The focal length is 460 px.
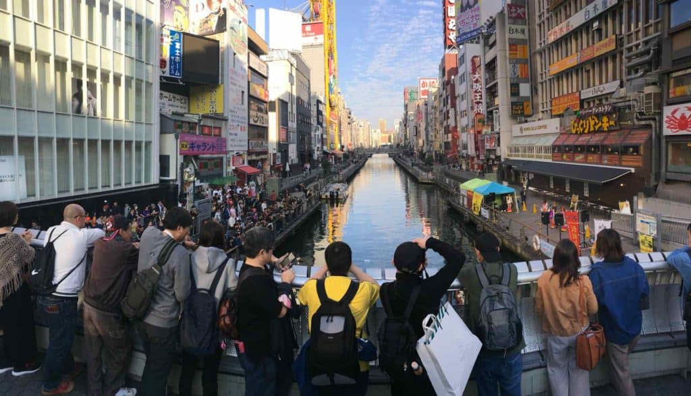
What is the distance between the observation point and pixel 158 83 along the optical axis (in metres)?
30.2

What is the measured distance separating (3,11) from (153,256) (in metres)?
19.7

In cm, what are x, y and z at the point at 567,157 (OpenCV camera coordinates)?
(1844, -336, 3803)

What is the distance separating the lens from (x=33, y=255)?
4.85 metres

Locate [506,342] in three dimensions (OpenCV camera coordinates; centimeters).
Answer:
(130, 117, 372)

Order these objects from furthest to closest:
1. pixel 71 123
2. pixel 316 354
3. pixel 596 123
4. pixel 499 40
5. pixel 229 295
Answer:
1. pixel 499 40
2. pixel 596 123
3. pixel 71 123
4. pixel 229 295
5. pixel 316 354

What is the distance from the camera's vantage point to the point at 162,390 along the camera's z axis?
4262mm

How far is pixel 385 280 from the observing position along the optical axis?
162 inches

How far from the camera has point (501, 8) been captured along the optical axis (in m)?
52.2

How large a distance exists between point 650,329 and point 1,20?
22.5 m

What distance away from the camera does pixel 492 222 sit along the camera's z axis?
30.9 m

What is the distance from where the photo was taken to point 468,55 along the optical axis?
248ft

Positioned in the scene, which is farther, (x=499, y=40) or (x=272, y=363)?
(x=499, y=40)

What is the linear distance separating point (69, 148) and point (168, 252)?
21.4m

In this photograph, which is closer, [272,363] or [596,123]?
[272,363]

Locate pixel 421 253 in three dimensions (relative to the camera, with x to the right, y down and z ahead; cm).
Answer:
(57, 42, 347)

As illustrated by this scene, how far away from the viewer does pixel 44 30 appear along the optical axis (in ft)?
66.0

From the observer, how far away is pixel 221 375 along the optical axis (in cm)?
460

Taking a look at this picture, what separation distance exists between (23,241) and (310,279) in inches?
128

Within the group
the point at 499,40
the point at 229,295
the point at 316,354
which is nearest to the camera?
the point at 316,354

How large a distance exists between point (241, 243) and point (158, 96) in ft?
49.6

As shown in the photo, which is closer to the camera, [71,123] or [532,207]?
[71,123]

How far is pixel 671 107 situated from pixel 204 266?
28.4 metres
